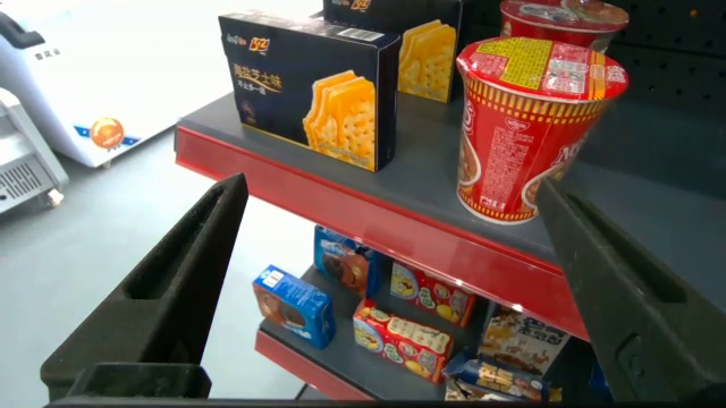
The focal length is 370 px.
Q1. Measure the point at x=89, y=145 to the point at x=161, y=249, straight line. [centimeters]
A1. 235.6

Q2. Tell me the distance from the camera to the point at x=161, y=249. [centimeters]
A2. 9.0

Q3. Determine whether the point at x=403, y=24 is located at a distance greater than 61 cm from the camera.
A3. No.

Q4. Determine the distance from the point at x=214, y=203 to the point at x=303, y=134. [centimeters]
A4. 24.8

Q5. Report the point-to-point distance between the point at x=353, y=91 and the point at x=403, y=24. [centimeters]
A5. 16.3

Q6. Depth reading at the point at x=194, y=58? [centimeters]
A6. 233.3

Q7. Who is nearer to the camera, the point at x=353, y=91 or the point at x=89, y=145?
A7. point at x=353, y=91

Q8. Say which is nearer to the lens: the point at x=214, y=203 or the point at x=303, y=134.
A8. point at x=214, y=203

